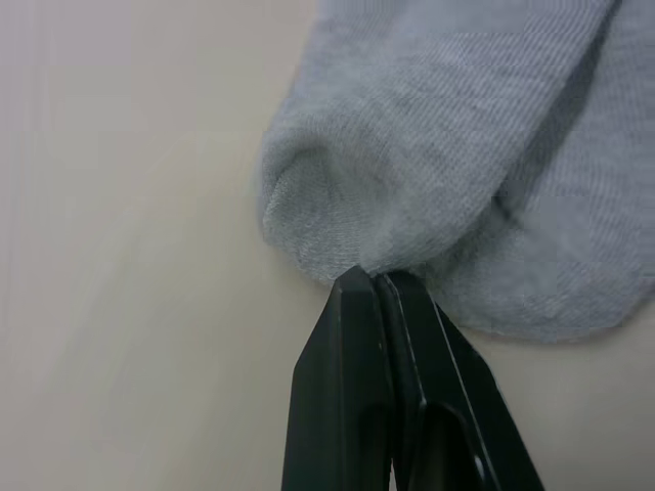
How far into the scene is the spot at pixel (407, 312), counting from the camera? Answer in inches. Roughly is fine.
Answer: 3 inches
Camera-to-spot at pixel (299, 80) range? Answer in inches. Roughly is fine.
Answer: 5 inches
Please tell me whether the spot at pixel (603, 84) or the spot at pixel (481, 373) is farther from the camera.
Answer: the spot at pixel (603, 84)
